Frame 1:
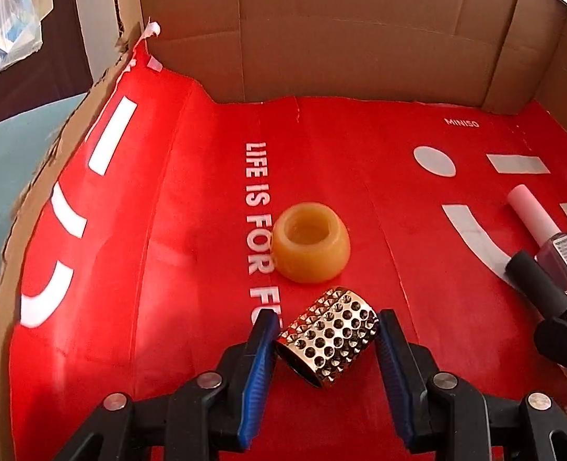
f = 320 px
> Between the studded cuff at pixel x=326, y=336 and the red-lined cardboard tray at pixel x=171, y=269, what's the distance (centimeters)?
7.4 centimetres.
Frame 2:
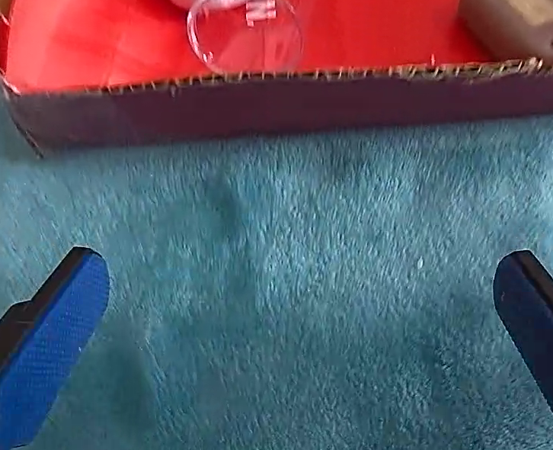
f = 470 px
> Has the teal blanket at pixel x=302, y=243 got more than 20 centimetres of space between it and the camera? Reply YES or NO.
NO.
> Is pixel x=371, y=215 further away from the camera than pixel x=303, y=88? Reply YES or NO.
YES.
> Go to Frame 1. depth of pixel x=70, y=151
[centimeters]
11.3 centimetres.
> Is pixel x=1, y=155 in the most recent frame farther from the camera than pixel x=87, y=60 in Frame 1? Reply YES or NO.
NO.
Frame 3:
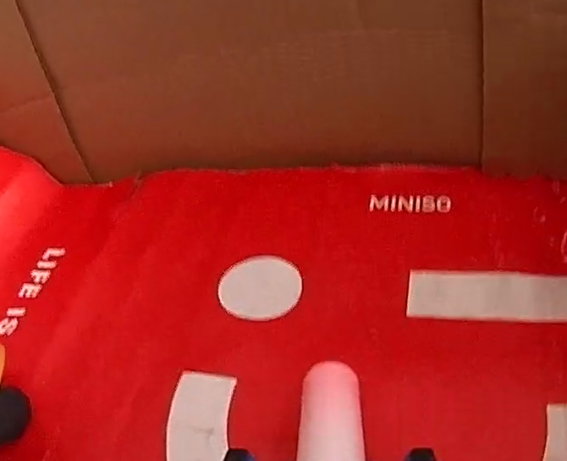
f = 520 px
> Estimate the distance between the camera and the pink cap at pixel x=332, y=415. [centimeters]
12.3 centimetres.
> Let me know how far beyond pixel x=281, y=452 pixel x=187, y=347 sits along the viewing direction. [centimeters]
3.9 centimetres.
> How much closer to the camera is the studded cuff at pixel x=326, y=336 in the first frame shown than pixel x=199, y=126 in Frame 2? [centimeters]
3.7 centimetres.
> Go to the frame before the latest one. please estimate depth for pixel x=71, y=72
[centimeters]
14.0 centimetres.
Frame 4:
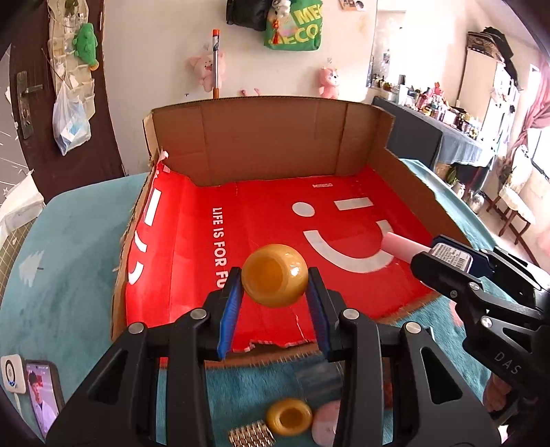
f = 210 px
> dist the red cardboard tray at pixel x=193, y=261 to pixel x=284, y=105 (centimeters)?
23.2 centimetres.
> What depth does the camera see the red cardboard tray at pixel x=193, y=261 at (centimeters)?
22.0 centimetres.
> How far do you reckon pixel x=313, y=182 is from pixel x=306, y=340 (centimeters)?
25.5 centimetres.
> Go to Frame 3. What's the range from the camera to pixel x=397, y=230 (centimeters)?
20.9 centimetres.
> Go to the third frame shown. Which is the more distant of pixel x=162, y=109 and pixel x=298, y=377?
Pixel x=162, y=109.
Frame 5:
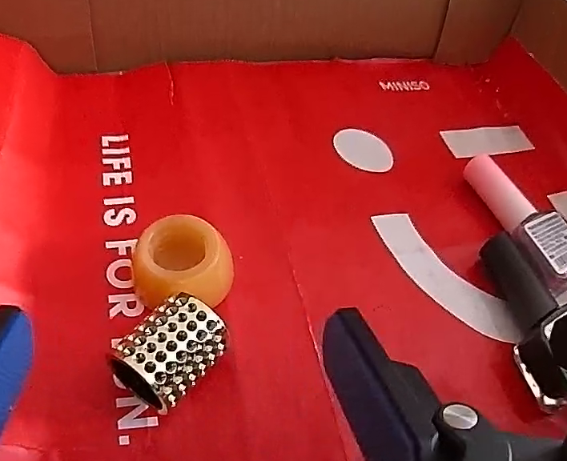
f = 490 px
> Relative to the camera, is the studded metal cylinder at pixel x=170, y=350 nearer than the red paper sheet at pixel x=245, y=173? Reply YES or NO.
YES.
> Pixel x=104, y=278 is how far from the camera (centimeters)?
17.1 centimetres.
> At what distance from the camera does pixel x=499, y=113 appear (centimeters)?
29.0 centimetres.
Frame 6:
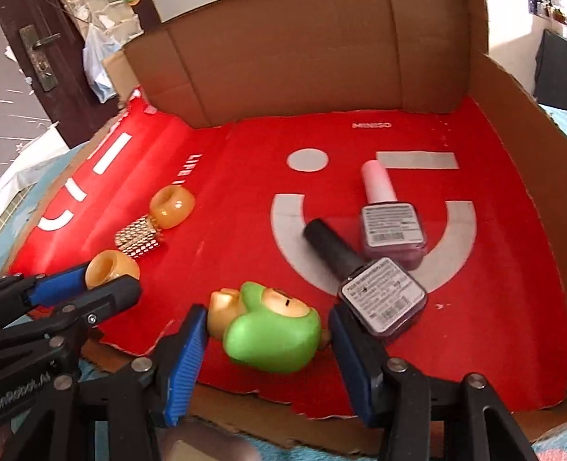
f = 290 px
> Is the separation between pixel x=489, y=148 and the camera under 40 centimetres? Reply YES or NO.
YES.
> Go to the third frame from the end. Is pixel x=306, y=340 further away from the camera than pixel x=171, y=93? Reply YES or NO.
NO.
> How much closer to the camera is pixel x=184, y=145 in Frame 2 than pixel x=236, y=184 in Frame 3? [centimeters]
10.2 centimetres.
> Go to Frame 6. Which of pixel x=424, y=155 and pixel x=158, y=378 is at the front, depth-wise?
Pixel x=158, y=378.
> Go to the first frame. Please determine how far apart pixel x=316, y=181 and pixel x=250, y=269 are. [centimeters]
6.7 centimetres.
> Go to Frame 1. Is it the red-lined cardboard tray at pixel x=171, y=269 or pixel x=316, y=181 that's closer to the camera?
The red-lined cardboard tray at pixel x=171, y=269.
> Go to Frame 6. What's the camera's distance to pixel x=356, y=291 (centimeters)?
11.9 centimetres.
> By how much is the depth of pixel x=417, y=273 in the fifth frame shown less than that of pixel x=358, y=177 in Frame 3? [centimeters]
4.2 centimetres.
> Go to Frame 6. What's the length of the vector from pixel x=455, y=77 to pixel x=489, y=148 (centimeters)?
8.2 centimetres.
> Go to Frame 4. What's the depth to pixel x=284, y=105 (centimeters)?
26.2 centimetres.
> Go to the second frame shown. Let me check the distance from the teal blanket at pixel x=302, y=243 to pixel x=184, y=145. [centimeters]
5.1 centimetres.
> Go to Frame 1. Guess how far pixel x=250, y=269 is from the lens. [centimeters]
14.7 centimetres.
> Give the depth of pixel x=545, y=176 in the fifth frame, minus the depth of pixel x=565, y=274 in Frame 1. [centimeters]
13.8 centimetres.
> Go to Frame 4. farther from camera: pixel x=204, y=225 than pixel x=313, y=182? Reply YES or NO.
NO.
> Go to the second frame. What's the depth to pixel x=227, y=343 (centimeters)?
12.4 centimetres.
